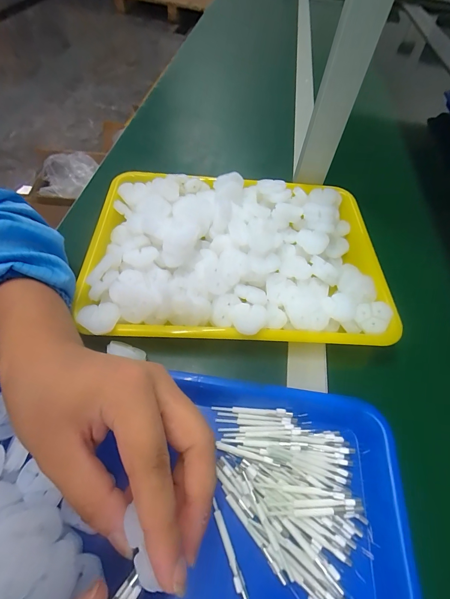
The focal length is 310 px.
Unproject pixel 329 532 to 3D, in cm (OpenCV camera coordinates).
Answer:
(7.7, 17.0, 22.7)

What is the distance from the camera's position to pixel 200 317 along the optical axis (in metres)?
0.301

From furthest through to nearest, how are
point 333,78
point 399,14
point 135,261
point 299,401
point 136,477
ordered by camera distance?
point 399,14 > point 333,78 > point 135,261 > point 299,401 > point 136,477

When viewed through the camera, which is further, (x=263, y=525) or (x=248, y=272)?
(x=248, y=272)

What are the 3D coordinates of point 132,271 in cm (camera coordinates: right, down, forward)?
(-9.5, -2.9, 31.5)

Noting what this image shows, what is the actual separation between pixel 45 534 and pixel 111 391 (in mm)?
120

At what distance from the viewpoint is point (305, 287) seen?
33.2 cm

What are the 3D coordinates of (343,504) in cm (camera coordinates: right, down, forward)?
(8.8, 15.3, 23.1)

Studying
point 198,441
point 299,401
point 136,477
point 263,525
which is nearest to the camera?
point 136,477

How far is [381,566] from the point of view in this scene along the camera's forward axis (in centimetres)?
23.1

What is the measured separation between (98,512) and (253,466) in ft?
0.429

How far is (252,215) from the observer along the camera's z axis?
357 mm

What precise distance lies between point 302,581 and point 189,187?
0.412 metres

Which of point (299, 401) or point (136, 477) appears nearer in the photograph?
point (136, 477)

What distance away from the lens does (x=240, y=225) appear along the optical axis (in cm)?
35.4

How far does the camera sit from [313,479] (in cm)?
24.3

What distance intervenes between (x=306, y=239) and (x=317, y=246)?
2.0 cm

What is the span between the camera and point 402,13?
51.34 inches

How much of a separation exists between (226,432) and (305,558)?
0.099 meters

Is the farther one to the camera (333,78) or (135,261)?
(333,78)

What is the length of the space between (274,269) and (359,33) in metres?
0.246

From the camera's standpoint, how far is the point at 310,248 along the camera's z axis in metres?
0.356

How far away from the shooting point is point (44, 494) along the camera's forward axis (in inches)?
8.76
